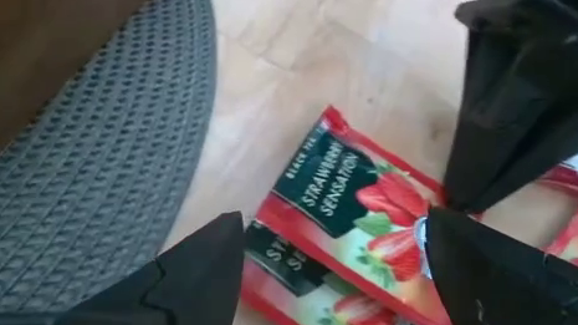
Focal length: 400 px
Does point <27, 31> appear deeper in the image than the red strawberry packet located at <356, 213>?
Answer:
No
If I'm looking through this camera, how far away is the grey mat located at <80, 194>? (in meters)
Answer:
0.12 m
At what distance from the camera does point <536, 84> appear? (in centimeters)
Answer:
13 cm
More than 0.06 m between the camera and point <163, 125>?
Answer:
Yes
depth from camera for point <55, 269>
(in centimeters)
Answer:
11 cm
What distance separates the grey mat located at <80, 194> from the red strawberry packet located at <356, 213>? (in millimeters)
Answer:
87 mm
